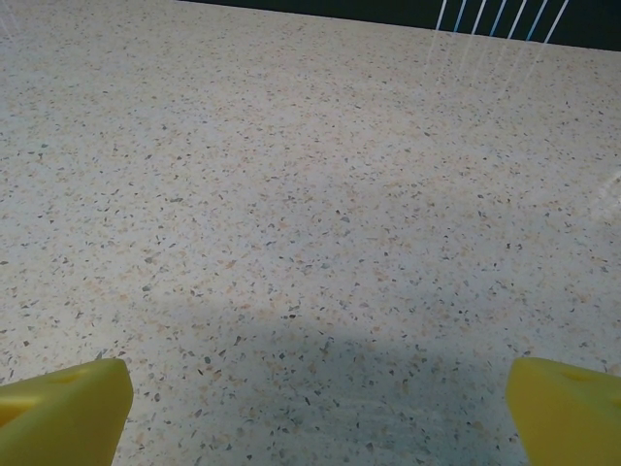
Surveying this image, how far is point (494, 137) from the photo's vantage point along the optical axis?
0.281m

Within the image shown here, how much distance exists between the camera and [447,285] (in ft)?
0.650

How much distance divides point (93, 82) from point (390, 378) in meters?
0.314

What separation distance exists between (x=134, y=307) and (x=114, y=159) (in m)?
0.115

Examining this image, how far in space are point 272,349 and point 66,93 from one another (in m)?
0.265

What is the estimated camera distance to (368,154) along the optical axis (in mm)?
261

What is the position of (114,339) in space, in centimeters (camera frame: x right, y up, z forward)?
(-9.0, -4.7, 17.2)

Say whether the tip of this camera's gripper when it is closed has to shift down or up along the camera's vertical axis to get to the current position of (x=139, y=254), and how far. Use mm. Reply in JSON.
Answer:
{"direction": "up", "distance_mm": 25}

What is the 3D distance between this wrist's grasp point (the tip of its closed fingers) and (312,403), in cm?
7.5

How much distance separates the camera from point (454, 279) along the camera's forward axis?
201 mm

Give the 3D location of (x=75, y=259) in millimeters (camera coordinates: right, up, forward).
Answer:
(-124, -12, 198)

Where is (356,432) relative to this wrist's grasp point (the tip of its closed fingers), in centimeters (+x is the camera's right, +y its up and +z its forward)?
(1.7, -4.5, 6.0)

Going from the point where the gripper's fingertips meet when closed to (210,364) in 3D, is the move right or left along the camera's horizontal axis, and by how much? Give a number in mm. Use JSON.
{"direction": "left", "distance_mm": 46}

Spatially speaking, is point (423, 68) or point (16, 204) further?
point (423, 68)

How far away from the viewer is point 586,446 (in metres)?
0.068

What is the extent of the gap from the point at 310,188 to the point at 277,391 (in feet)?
0.406

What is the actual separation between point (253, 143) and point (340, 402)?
178 mm

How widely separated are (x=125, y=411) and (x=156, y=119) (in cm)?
23.3

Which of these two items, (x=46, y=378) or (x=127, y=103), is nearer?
(x=46, y=378)

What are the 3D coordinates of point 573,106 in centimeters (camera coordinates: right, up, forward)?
(21.8, 10.9, 31.2)

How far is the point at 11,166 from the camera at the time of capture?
0.785ft

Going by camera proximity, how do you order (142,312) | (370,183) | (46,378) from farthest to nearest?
(370,183), (142,312), (46,378)

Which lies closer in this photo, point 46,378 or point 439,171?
point 46,378

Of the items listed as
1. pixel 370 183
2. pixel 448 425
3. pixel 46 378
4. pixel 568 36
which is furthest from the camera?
pixel 568 36

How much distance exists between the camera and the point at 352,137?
0.273 metres

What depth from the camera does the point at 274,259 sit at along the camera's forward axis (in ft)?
0.668

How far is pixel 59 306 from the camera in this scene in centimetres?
18.1
